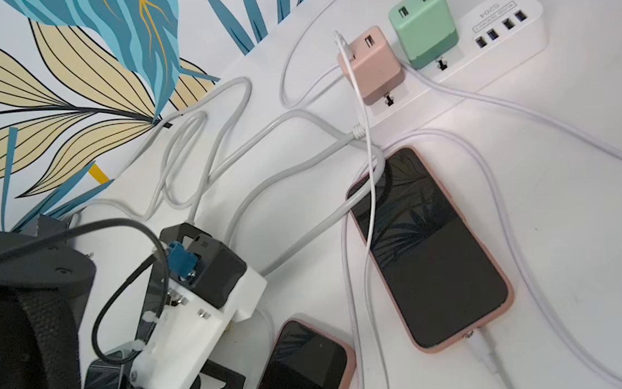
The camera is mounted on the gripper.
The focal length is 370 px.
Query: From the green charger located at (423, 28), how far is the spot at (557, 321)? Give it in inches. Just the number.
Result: 8.4
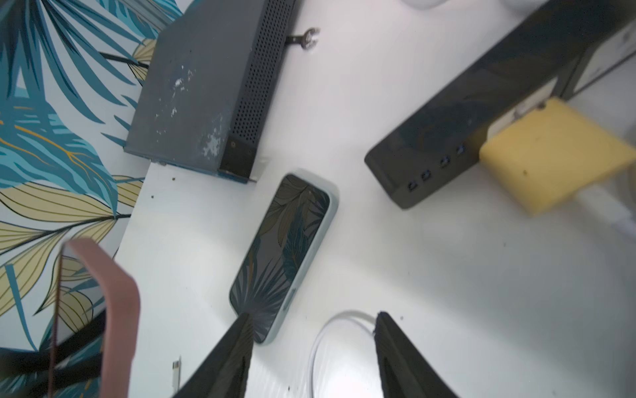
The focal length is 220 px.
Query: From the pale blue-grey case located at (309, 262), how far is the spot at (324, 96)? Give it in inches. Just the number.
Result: 6.6
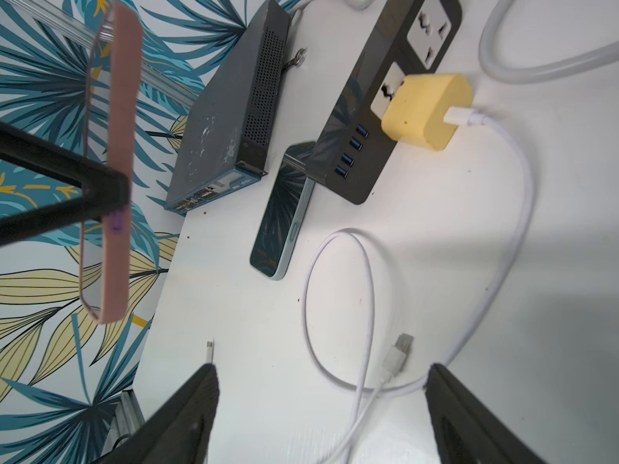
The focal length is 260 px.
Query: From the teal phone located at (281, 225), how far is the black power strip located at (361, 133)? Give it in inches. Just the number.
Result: 5.3
